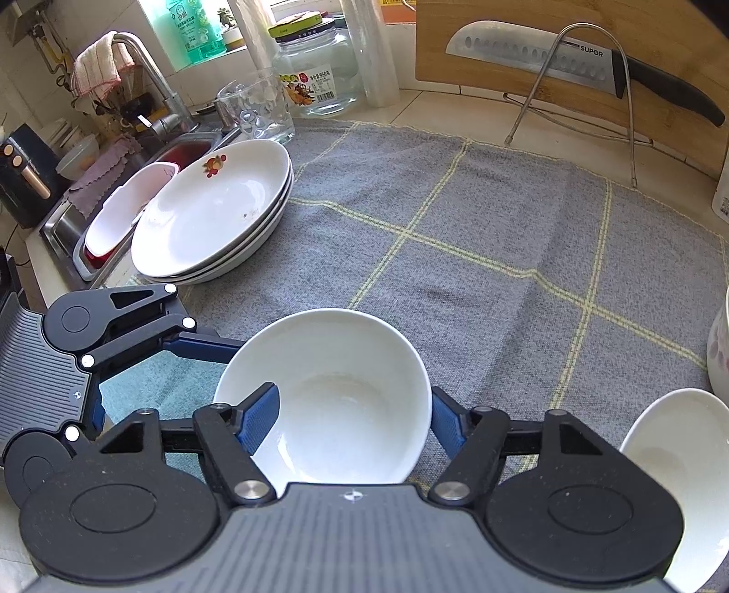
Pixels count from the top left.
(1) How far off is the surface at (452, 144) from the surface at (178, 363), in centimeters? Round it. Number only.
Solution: 33
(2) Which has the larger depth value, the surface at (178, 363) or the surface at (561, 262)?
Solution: surface at (178, 363)
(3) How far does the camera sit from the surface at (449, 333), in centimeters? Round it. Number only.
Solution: 21
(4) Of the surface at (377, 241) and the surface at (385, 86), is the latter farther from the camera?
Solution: yes
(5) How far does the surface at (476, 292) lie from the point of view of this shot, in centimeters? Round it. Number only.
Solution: 22
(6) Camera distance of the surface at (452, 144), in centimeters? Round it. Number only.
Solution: 31
